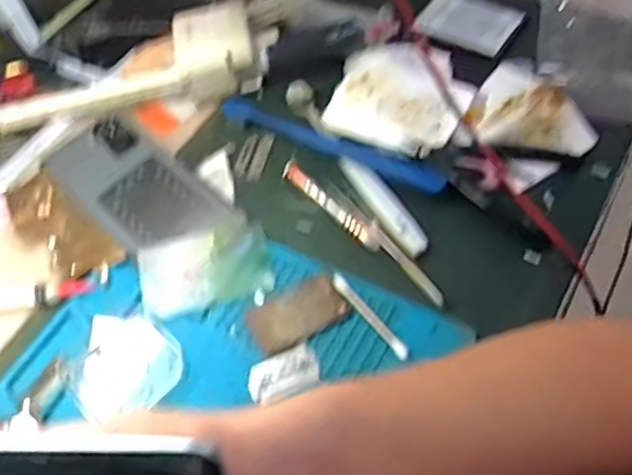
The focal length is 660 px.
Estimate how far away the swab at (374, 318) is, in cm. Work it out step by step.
Edges: (332, 275), (408, 358)
Actual span across the line of sight ≈ 7.0 cm
Span in pixels = √((408 − 332)² + (358 − 275)²) = 113 px
Depth = focal length × actual span ÷ span in pixels = 660 × 7.0 ÷ 113 = 40.9 cm
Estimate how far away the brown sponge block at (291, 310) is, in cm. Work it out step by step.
Edges: (254, 338), (338, 292)
Actual span across the line of sight ≈ 6.0 cm
Span in pixels = √((338 − 254)² + (338 − 292)²) = 96 px
Depth = focal length × actual span ÷ span in pixels = 660 × 6.0 ÷ 96 = 41.2 cm
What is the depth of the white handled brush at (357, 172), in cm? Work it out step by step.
Edges: (290, 84), (423, 253)
Actual span across the line of sight ≈ 15.7 cm
Span in pixels = √((423 − 290)² + (253 − 84)²) = 215 px
Depth = focal length × actual span ÷ span in pixels = 660 × 15.7 ÷ 215 = 48.2 cm
